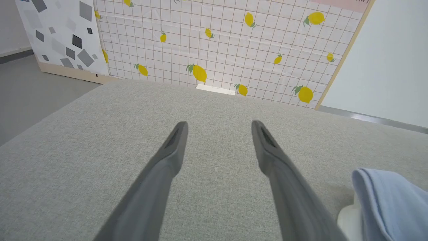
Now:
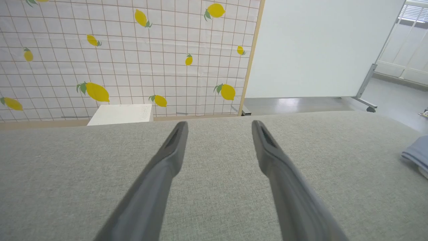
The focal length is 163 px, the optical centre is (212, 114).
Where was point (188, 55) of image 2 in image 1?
[279, 54]
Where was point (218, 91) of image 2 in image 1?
[296, 92]
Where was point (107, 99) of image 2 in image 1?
[204, 80]
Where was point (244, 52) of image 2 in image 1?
[333, 59]
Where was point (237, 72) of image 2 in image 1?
[320, 77]
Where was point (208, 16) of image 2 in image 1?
[307, 23]
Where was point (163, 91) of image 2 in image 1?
[247, 82]
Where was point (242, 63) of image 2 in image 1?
[328, 69]
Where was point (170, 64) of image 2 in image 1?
[261, 60]
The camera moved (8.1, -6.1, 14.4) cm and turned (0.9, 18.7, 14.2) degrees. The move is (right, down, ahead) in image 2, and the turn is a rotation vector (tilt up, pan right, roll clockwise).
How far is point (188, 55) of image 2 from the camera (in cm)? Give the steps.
In image 1: (279, 54)
Lens distortion: small
Corrected for the turn = (279, 54) rotated by (-0.9, -18.7, -14.2) degrees = (208, 53)
Shift in x = 208 − 188 = 20 px
Pixels from centre = 208 − 212 = -4 px
Depth = (focal length × move right − pixels from centre × move ahead) / shift = (163 × 8.1 − (-4) × 14.4) / 20 = (1320.3 − (-57.6)) / 20 = 1377.9 / 20 = 68.9 cm
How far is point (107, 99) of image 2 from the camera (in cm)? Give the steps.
In image 1: (204, 80)
Lens distortion: small
Corrected for the turn = (204, 80) rotated by (-0.9, -18.7, -14.2) degrees = (140, 90)
Shift in x = 140 − 107 = 33 px
Pixels from centre = 140 − 212 = -72 px
Depth = (focal length × move right − pixels from centre × move ahead) / shift = (163 × 8.1 − (-72) × 14.4) / 33 = (1320.3 − (-1036.8)) / 33 = 2357.1 / 33 = 71.4 cm
